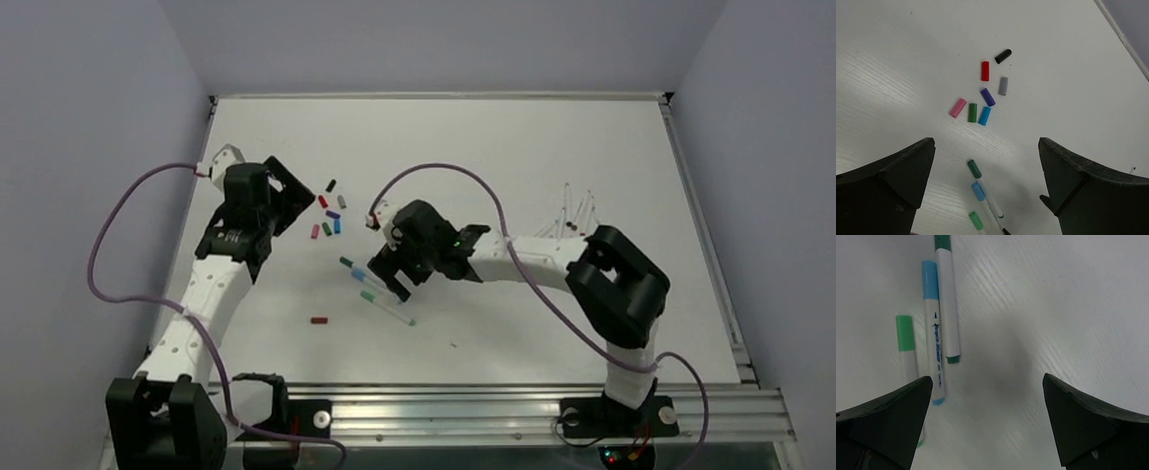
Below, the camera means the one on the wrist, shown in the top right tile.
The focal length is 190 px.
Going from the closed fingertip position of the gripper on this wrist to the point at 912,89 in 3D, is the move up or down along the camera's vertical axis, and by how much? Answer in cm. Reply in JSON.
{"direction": "up", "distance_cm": 5.8}

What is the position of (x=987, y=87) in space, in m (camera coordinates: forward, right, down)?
(0.315, -0.011, -0.054)

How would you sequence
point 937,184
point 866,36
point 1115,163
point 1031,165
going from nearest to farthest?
point 866,36
point 937,184
point 1031,165
point 1115,163

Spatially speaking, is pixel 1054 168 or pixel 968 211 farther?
pixel 968 211

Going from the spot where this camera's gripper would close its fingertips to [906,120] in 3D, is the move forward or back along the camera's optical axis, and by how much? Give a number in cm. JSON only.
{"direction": "forward", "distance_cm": 10.9}

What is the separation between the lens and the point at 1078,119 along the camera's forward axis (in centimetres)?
42.8

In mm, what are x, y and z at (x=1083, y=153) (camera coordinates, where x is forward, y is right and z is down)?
(441, 207, 77)

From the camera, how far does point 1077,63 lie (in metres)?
0.418

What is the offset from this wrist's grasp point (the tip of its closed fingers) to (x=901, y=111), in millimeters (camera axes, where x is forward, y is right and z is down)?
(106, -118, -27)

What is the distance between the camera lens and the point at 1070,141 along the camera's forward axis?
1.372 feet

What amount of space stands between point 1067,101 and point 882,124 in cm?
34.4

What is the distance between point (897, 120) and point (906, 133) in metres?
0.021

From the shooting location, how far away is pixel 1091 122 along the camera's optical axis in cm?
45.0

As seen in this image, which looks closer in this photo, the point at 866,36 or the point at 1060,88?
the point at 866,36

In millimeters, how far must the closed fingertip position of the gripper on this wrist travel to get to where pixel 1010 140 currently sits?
196

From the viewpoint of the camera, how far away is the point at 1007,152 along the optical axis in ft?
1.116

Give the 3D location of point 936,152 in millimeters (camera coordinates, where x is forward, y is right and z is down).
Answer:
(281, -84, 47)

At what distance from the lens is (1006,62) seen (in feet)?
1.082

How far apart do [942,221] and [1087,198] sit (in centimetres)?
27.4

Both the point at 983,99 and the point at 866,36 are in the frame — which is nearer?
the point at 866,36

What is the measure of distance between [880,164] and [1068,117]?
0.385m

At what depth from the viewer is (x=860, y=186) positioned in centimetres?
6.9

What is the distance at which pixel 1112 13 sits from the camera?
0.473m

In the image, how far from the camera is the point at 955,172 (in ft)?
0.973

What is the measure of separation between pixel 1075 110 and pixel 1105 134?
0.131 meters

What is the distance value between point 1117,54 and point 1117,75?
0.176 feet

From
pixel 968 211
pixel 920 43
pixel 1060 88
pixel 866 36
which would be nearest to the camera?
pixel 866 36
